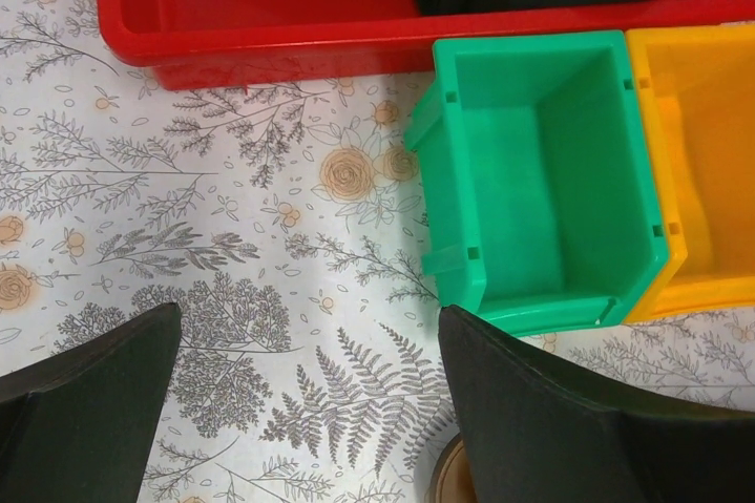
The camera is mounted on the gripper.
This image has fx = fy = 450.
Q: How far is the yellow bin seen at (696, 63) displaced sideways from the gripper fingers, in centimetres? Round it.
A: About 26 cm right, I think.
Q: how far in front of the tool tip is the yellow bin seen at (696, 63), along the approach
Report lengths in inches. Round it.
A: Something like 8 in.
